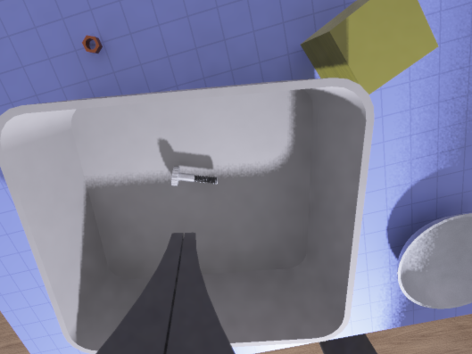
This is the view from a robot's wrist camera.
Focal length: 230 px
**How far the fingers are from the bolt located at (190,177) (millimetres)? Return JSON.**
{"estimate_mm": 111}

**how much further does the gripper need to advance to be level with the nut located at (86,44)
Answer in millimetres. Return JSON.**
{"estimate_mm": 122}

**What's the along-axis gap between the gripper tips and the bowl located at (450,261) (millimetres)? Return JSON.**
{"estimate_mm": 116}

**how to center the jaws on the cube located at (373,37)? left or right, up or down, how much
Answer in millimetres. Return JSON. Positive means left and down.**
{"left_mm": -123, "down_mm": -103}

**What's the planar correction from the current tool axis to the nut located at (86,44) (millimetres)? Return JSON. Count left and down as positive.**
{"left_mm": 90, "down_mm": -108}

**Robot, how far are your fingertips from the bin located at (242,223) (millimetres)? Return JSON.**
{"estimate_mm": 151}

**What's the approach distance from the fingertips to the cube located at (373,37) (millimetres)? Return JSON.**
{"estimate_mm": 67}

